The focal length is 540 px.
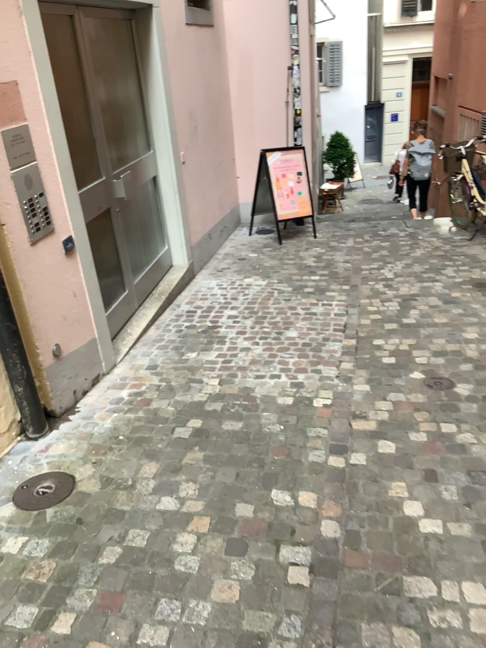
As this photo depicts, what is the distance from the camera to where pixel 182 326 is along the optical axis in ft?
14.1

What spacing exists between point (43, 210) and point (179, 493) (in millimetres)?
1625

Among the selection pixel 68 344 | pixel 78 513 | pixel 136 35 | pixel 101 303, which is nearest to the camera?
pixel 78 513

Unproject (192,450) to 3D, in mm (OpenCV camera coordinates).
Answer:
(-239, 644, 2613)

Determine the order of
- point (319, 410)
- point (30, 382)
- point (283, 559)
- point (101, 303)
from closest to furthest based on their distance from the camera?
point (283, 559) → point (30, 382) → point (319, 410) → point (101, 303)

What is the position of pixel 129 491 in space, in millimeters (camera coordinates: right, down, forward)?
(-483, 746, 2324)

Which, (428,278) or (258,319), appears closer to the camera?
(258,319)

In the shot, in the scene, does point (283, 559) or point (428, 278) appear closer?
point (283, 559)

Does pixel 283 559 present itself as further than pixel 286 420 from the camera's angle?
No

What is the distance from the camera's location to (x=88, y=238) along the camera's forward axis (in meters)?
3.73

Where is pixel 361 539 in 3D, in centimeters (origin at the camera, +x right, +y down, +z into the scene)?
(44, 82, 201)

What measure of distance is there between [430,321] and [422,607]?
2613 mm

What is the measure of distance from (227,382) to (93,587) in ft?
5.38

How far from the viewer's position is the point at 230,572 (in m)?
1.88

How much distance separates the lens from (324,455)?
8.28 ft

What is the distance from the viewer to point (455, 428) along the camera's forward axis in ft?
8.75

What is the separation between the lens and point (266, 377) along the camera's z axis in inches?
133

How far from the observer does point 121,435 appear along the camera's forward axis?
2781 mm

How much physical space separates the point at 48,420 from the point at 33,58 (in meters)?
1.83

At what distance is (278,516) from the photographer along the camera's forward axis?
2.14 meters

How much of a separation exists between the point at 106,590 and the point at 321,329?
2623mm

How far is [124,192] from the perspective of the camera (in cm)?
439

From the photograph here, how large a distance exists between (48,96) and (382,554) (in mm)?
2671
